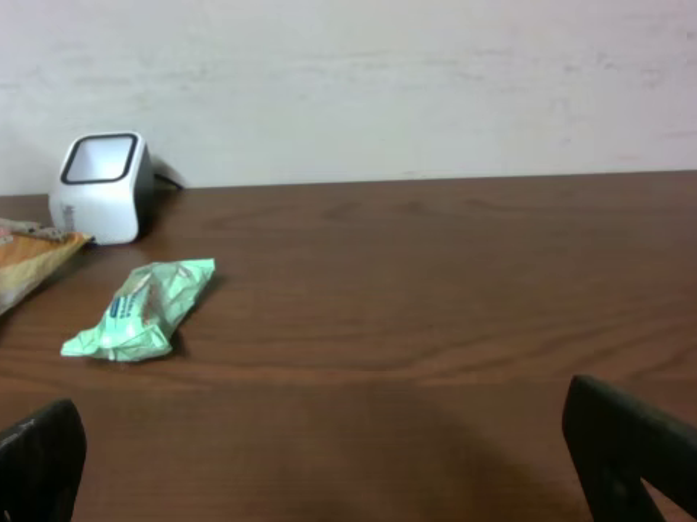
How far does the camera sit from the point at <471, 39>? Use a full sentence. The distance from the camera to the point at <471, 39> is 527 mm.
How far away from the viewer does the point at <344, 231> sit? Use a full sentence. The range from the camera to the point at <344, 231> is 498 mm.
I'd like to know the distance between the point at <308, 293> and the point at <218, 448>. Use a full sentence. The vector from the point at <308, 293> to the point at <218, 448> has a length of 161 mm.
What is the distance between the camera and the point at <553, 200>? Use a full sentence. Judging by eye, the point at <553, 200> is 553 mm from the camera.
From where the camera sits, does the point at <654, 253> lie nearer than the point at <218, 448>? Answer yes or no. no
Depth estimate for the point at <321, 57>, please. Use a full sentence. In this image, the depth of the point at <321, 57> is roughly 527 mm.
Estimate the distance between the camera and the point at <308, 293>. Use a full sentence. The point at <308, 293> has a depth from the camera of 404 mm.
